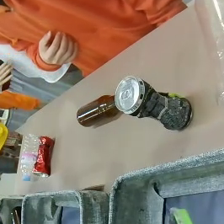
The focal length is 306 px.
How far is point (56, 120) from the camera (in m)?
1.012
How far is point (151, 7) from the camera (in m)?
0.676
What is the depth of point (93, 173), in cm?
73.0
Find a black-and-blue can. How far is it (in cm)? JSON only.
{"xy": [154, 104], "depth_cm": 45.2}
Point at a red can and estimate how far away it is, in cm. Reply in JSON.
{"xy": [44, 155], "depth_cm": 96.1}
